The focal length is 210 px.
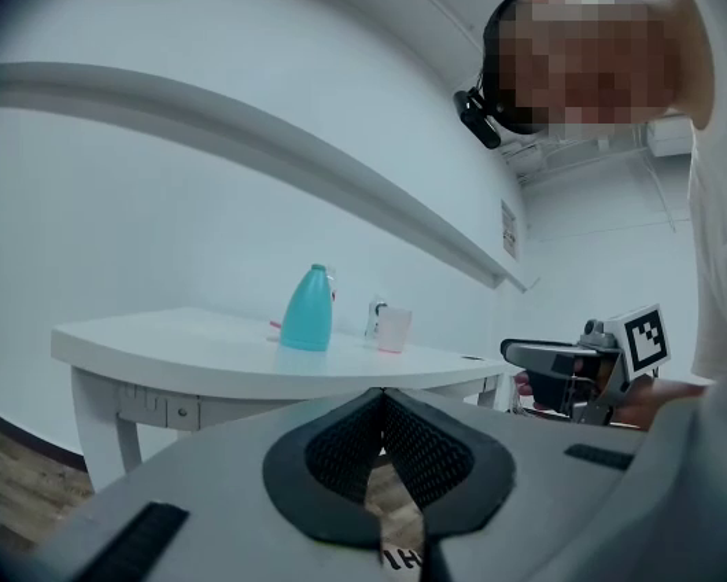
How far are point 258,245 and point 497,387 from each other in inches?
35.43

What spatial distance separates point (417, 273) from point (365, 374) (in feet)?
3.346

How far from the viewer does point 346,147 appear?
0.762 meters

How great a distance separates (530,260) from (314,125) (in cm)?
264.9

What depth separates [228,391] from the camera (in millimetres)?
144

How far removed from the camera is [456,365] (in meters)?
0.358

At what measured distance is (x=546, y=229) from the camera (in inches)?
76.51

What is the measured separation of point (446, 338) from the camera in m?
1.310

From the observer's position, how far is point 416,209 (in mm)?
1063

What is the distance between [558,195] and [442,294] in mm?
2354

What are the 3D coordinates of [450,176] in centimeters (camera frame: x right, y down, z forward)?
(56.6, -76.2, 119.0)

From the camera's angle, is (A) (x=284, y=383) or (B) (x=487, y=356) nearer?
(A) (x=284, y=383)

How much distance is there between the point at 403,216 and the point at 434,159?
0.429 m

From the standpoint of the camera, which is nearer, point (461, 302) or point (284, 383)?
point (284, 383)

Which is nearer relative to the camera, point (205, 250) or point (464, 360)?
point (464, 360)

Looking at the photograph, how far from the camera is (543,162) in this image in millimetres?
1798

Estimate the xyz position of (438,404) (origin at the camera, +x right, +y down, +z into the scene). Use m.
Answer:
(0.034, 0.053, 0.086)

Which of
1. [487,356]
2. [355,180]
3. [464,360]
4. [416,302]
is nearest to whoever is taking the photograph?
[464,360]

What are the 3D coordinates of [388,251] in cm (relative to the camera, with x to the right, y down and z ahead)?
(13.1, -20.4, 105.9)

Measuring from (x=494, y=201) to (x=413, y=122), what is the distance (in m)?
1.082

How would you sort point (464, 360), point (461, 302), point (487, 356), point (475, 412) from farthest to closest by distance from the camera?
point (487, 356), point (461, 302), point (464, 360), point (475, 412)

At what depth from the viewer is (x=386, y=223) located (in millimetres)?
1056

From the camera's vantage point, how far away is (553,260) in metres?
1.833
